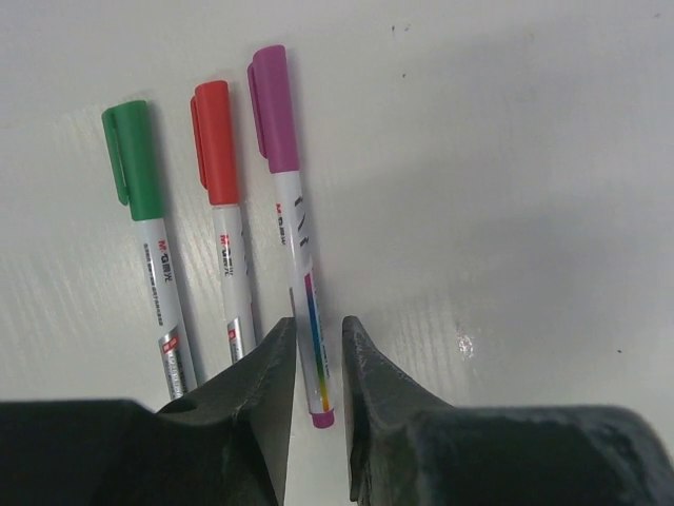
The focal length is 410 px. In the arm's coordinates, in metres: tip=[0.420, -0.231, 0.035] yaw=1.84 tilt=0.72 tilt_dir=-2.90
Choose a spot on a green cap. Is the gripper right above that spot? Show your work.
Green cap: pixel (127, 129)
Spot straight below the gripper: (320, 320)
Error right in the picture ~ -0.064 m
Error up in the picture ~ 0.069 m
Picture right, in the arm's axes = (cos(yaw), sin(yaw)) = (cos(1.84), sin(1.84)) = (-0.266, 0.964)
Picture up, in the arm's axes = (-sin(yaw), cos(yaw)) = (-0.964, -0.266)
Move = error right * picture right + error up * picture up = -0.064 * (-0.266, 0.964) + 0.069 * (-0.964, -0.266) = (-0.049, -0.080) m
Target = tip + move = (0.420, -0.231) + (-0.049, -0.080) = (0.371, -0.311) m
Distance to move = sqrt((-0.049)**2 + (-0.080)**2) = 0.094 m
Lined up (within 0.02 m)? 0.094 >= 0.02, so no
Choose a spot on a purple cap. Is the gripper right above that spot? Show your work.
Purple cap: pixel (268, 71)
Spot straight below the gripper: (320, 320)
Error right in the picture ~ -0.017 m
Error up in the picture ~ 0.088 m
Picture right, in the arm's axes = (cos(yaw), sin(yaw)) = (cos(1.84), sin(1.84)) = (-0.266, 0.964)
Picture up, in the arm's axes = (-sin(yaw), cos(yaw)) = (-0.964, -0.266)
Move = error right * picture right + error up * picture up = -0.017 * (-0.266, 0.964) + 0.088 * (-0.964, -0.266) = (-0.080, -0.040) m
Target = tip + move = (0.420, -0.231) + (-0.080, -0.040) = (0.340, -0.271) m
Distance to move = sqrt((-0.080)**2 + (-0.040)**2) = 0.089 m
Lined up (within 0.02 m)? 0.089 >= 0.02, so no
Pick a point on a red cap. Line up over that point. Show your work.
Red cap: pixel (214, 137)
Spot straight below the gripper: (320, 320)
Error right in the picture ~ -0.036 m
Error up in the picture ~ 0.066 m
Picture right, in the arm's axes = (cos(yaw), sin(yaw)) = (cos(1.84), sin(1.84)) = (-0.266, 0.964)
Picture up, in the arm's axes = (-sin(yaw), cos(yaw)) = (-0.964, -0.266)
Move = error right * picture right + error up * picture up = -0.036 * (-0.266, 0.964) + 0.066 * (-0.964, -0.266) = (-0.054, -0.052) m
Target = tip + move = (0.420, -0.231) + (-0.054, -0.052) = (0.366, -0.283) m
Distance to move = sqrt((-0.054)**2 + (-0.052)**2) = 0.075 m
Lined up before the move (within 0.02 m)? 0.075 >= 0.02, so no
